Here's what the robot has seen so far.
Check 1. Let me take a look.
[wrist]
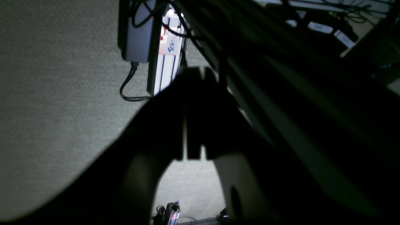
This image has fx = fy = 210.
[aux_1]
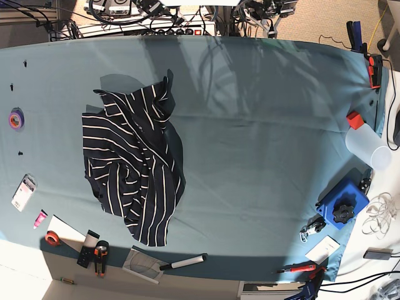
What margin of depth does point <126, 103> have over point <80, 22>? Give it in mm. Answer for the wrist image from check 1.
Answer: About 209mm.
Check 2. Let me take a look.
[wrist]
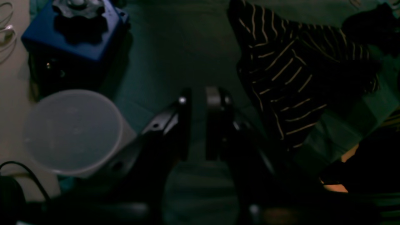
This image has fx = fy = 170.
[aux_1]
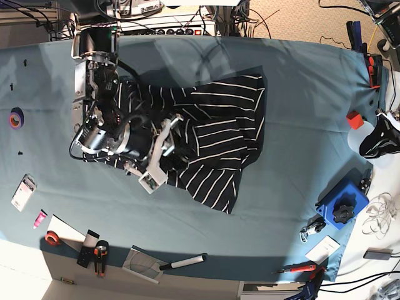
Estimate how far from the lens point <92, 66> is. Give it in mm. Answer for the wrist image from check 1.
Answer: Roughly 618mm from the viewpoint.
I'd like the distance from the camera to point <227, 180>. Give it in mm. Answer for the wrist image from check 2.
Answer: Roughly 278mm.
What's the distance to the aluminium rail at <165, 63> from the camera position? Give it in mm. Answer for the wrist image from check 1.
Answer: It's 584mm away.
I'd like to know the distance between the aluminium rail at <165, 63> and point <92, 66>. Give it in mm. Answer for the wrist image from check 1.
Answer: Roughly 228mm in a straight line.
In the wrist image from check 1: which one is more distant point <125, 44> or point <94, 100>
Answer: Point <94, 100> sits farther back.
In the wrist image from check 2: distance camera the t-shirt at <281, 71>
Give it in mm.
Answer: About 371mm.
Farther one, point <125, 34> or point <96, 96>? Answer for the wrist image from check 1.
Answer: Point <96, 96>.
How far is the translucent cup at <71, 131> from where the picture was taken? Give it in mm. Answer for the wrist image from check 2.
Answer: I'd say 113mm.
